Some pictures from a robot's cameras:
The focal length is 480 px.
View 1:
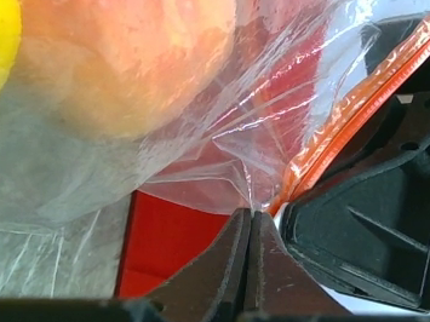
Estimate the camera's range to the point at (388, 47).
~16.9 cm
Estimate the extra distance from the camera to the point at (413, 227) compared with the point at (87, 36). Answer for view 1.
~8.7 cm
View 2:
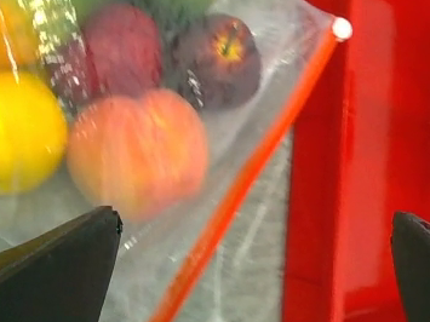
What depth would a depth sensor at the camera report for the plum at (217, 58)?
~28.7 cm
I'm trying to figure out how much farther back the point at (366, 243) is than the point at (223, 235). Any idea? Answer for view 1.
~6.5 cm
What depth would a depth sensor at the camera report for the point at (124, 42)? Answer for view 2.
~24.3 cm
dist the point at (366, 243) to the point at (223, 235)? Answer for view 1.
~8.8 cm
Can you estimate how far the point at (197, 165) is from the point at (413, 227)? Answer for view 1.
~10.3 cm
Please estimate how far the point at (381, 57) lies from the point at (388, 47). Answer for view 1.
~0.5 cm
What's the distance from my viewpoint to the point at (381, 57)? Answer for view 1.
~16.8 cm
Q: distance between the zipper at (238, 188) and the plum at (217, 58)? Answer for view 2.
~7.9 cm
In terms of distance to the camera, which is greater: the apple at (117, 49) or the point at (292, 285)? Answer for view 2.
The point at (292, 285)
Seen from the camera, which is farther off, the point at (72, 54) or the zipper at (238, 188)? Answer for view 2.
The zipper at (238, 188)
